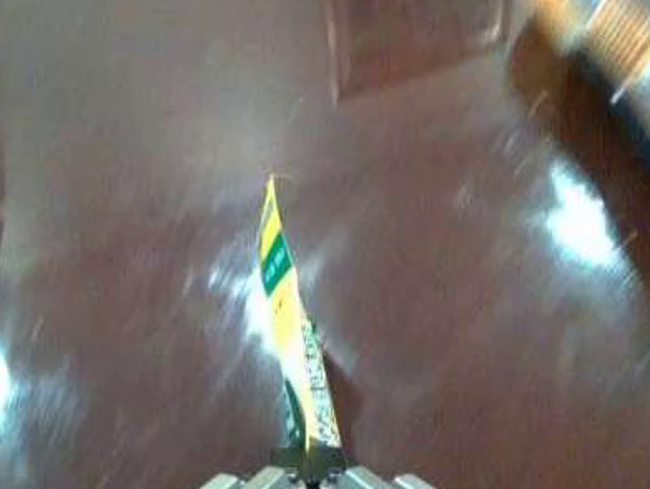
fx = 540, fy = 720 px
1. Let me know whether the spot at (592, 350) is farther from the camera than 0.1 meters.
Yes.
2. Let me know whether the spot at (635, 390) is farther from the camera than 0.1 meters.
Yes.
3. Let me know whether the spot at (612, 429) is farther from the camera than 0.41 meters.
No.
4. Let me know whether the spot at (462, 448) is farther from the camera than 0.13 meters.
Yes.
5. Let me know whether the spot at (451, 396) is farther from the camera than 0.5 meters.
No.
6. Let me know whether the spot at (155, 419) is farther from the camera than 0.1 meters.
Yes.
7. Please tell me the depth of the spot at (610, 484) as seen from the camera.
About 0.214 meters.
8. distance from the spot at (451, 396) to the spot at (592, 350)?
About 0.061 meters.
